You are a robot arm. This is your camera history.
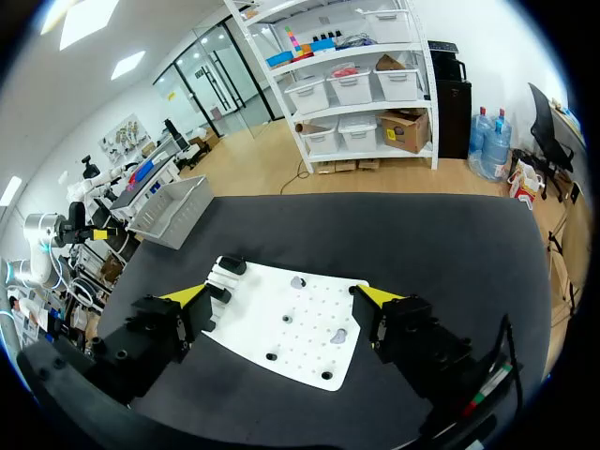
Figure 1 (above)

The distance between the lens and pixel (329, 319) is 236 millimeters.
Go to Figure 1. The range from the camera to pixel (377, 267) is 264 millimeters.
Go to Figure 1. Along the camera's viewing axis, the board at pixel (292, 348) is 225 millimeters out.
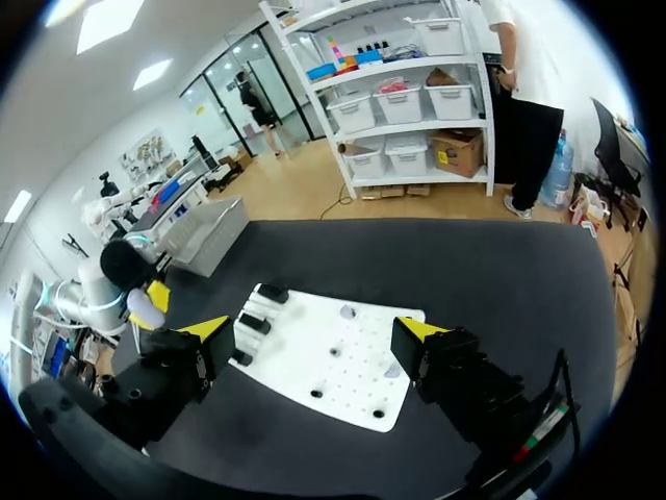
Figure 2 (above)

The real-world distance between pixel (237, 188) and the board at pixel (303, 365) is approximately 3466 millimeters.
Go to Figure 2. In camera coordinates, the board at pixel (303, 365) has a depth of 260 millimeters.
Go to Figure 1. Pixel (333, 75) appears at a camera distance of 1017 millimeters.
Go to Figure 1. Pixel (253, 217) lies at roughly 455 millimeters from the camera.
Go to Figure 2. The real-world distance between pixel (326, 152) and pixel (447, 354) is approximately 3105 millimeters.
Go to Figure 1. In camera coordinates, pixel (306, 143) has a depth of 1667 millimeters.
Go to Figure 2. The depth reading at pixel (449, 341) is 68 millimeters.
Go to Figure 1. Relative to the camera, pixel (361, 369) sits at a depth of 177 millimeters.
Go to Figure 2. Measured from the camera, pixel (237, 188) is 3303 millimeters away.
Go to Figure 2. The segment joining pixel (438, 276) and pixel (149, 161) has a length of 4977 millimeters.
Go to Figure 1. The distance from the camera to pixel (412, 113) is 1122 millimeters.
